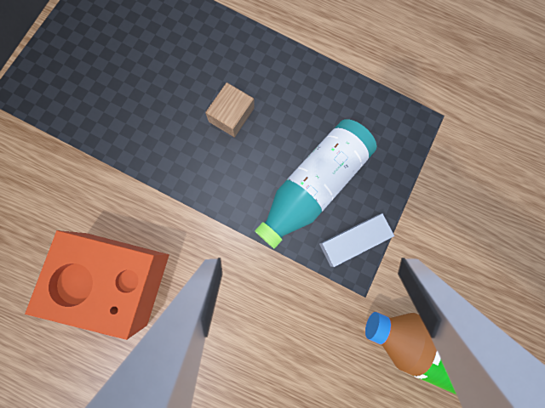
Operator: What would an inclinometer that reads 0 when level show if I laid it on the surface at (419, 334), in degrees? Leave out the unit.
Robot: 42
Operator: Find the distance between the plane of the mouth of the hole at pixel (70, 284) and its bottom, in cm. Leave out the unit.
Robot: 1.3
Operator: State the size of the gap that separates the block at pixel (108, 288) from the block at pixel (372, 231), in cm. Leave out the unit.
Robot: 18.1
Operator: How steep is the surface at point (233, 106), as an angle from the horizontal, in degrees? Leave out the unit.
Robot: 0
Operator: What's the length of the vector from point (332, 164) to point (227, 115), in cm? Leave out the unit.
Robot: 13.7
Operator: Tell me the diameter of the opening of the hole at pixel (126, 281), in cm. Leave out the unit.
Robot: 2.2
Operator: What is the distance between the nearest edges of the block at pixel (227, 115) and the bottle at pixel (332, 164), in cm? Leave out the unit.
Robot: 8.8
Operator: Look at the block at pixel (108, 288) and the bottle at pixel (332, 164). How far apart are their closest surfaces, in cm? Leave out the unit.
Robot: 10.5
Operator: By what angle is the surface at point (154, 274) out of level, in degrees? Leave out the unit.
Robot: 90
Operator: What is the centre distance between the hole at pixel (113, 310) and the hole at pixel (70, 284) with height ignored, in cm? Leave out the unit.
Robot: 4.9
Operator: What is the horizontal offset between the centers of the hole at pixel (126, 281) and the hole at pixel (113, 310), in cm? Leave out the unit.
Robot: 2.9
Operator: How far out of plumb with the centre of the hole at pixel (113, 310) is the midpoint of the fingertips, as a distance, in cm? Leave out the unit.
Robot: 16.7
